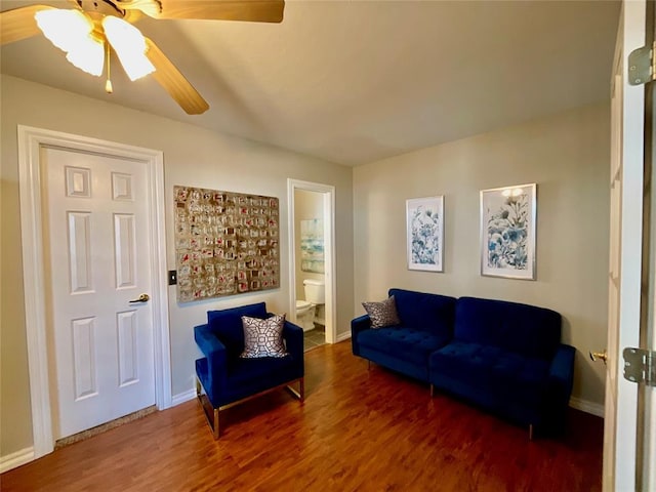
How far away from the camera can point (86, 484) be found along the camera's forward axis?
1.61 metres

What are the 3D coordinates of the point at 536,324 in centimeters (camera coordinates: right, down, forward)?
(175, 66, 231)

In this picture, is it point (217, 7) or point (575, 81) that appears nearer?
point (217, 7)

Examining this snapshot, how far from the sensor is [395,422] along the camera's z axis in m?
2.12

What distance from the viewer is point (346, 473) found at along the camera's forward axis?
1661 mm

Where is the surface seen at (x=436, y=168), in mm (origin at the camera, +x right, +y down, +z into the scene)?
(1227, -878, 3119)

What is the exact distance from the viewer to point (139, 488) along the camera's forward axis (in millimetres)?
1580

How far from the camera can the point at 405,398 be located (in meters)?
2.44

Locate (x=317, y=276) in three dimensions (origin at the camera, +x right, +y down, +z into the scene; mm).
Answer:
(-173, 485, 4410)

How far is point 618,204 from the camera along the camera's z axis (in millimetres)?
975

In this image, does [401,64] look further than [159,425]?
No

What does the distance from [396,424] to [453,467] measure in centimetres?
47

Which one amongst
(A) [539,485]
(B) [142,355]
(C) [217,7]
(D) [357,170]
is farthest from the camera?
(D) [357,170]

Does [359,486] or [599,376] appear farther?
[599,376]

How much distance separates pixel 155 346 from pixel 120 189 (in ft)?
4.30

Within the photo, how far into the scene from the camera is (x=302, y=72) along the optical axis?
1715 millimetres

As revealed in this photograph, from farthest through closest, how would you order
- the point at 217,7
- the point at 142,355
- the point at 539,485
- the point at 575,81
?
the point at 142,355
the point at 575,81
the point at 539,485
the point at 217,7

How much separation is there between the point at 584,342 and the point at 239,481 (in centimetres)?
272

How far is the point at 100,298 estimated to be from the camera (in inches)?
81.7

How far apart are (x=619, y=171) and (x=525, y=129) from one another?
6.24 ft

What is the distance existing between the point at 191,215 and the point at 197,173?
1.30 ft

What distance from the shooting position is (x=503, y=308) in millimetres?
2502

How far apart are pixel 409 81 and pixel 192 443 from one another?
2891 mm
